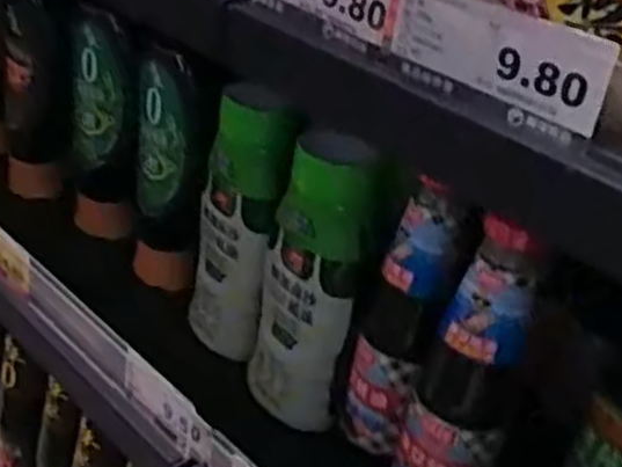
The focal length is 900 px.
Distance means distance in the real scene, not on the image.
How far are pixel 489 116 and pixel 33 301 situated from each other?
1.531 ft

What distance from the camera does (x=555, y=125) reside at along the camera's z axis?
0.321m

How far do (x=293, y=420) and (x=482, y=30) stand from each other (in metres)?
0.372

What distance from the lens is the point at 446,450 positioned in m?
0.507

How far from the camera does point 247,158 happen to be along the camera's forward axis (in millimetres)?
592

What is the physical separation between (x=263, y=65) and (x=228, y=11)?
0.059 meters

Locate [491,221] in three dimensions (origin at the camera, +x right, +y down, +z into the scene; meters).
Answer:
(0.092, -0.006, 0.469)

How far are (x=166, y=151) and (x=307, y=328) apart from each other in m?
0.188

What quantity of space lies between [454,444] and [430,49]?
243 millimetres

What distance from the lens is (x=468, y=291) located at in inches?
18.80

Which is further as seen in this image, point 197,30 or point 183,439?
point 183,439

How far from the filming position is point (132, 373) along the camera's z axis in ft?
1.976

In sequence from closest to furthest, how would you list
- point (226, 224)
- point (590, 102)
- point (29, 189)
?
point (590, 102)
point (226, 224)
point (29, 189)

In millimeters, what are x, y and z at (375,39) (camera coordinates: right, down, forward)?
(27, -80, 374)

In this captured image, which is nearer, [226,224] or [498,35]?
[498,35]

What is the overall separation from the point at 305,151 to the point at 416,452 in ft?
0.612

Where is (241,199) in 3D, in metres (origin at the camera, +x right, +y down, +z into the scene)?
(-0.047, -0.023, 0.608)

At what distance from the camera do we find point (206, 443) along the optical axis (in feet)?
1.834

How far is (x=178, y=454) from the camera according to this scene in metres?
0.581

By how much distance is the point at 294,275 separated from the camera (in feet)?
1.898

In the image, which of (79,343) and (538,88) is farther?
(79,343)

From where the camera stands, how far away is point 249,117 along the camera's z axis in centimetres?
59.5

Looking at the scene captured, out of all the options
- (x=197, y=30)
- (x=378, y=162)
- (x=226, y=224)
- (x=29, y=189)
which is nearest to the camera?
(x=197, y=30)
